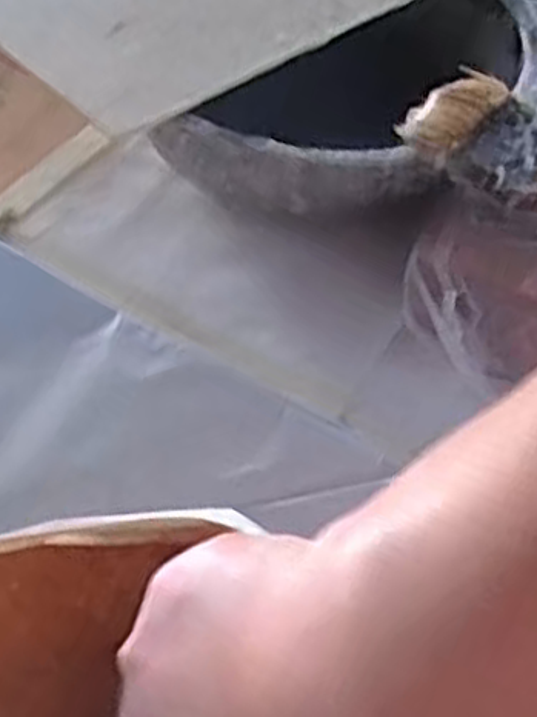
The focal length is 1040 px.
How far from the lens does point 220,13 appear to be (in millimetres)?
498

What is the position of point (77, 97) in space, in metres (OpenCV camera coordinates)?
(-0.084, -0.114, 0.445)

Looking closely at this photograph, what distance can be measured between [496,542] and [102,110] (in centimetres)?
30.0

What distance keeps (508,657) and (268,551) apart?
6.6 centimetres

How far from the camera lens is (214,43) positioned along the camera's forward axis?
480 mm

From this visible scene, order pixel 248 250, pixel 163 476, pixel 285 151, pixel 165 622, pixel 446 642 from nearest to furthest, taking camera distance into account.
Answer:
pixel 446 642 < pixel 165 622 < pixel 163 476 < pixel 285 151 < pixel 248 250

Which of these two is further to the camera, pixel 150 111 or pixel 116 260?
pixel 116 260

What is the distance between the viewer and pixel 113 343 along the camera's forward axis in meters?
0.387

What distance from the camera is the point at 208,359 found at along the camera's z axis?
38.9 centimetres

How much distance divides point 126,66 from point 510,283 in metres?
0.195

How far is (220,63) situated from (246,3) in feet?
0.191

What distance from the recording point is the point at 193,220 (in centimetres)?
51.1

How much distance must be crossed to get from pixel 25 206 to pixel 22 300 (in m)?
0.146

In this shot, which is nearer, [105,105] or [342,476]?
[342,476]

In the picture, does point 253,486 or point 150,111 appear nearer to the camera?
point 253,486

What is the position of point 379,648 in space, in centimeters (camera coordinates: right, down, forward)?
(2.1, 5.4, 20.2)

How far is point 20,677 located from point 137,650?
68mm

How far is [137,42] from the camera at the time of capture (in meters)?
0.473

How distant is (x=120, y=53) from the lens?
466mm

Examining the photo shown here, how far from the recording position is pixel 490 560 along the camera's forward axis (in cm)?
20.3

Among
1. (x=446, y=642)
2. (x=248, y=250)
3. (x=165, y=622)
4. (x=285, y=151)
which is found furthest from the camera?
(x=248, y=250)

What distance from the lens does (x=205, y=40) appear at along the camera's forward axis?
48.0 cm

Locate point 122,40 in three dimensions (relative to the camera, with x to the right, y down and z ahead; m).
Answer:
(-0.069, -0.149, 0.474)
